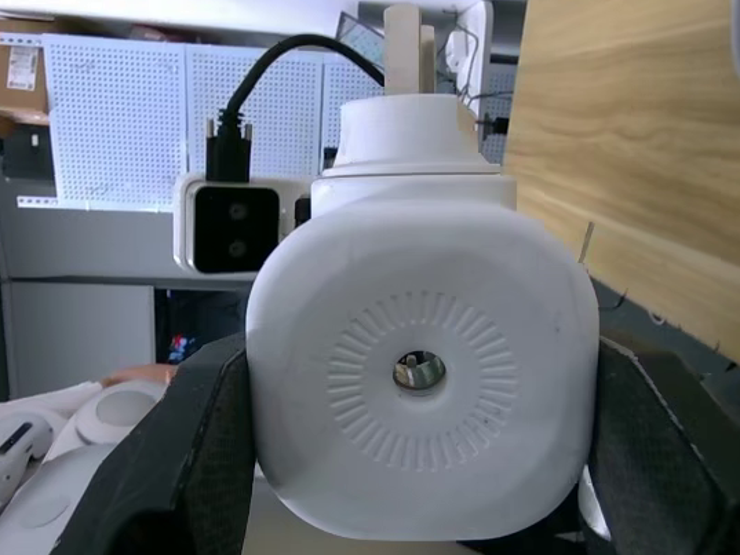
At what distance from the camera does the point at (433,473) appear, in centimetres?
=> 8.9 cm
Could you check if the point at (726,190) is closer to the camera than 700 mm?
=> yes
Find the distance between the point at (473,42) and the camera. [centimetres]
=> 93.8 cm
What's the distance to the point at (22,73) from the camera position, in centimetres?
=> 151.1 cm
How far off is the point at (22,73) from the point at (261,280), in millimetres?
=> 1822 mm
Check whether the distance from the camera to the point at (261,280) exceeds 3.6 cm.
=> yes
